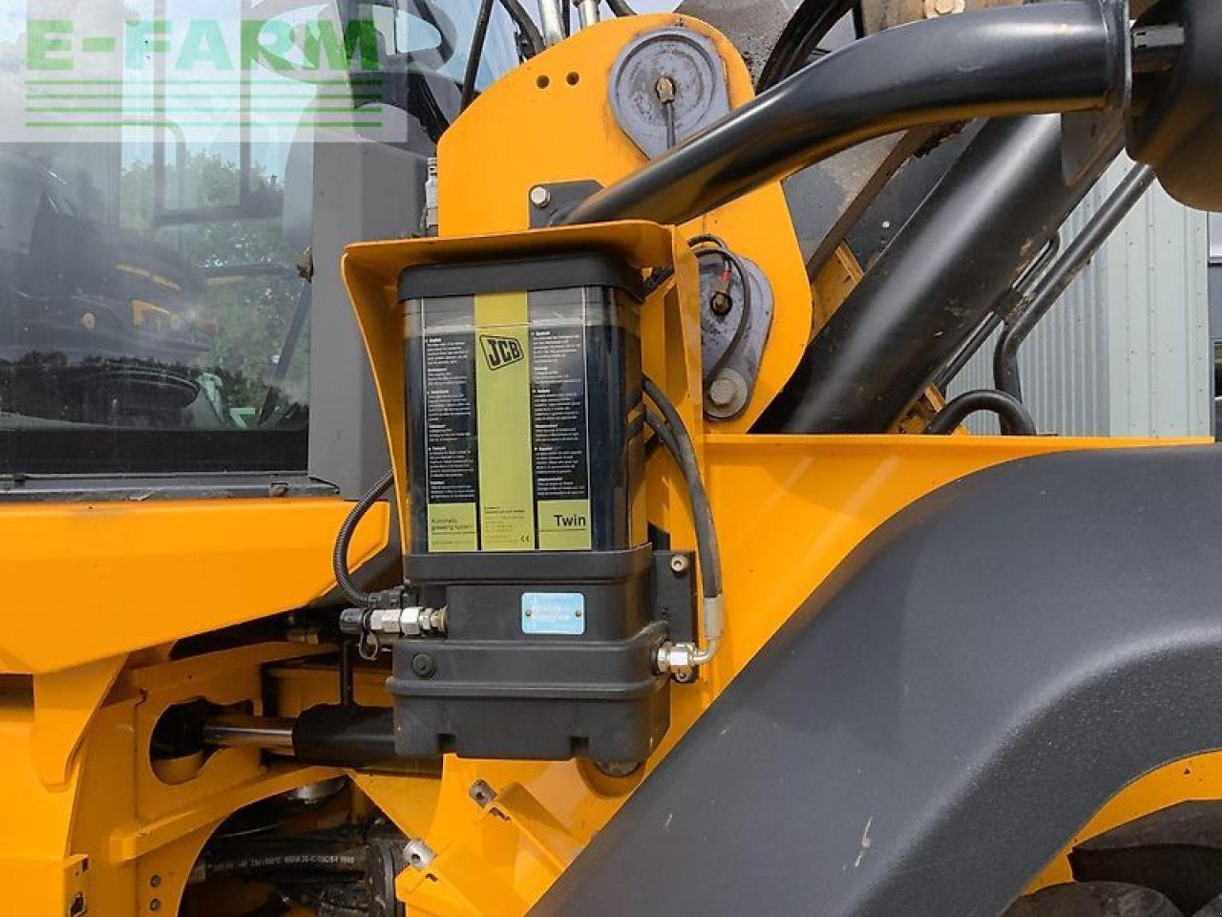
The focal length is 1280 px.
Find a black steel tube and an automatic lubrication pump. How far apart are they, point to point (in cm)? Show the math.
Black steel tube: pixel (935, 282), depth ~ 123.0 cm
Automatic lubrication pump: pixel (537, 520), depth ~ 101.3 cm
Gap in the image plane ~ 43.1 cm
Depth gap = 123.0 - 101.3 = 21.7 cm
Straight-line distance = sqrt(gap in the image plane**2 + depth gap**2) = sqrt(43.1**2 + 21.7**2) = 48.3 cm
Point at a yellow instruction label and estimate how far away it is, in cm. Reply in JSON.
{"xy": [505, 422], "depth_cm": 101.3}
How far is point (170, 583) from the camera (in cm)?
129.5
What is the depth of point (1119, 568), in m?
0.938
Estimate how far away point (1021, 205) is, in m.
1.201
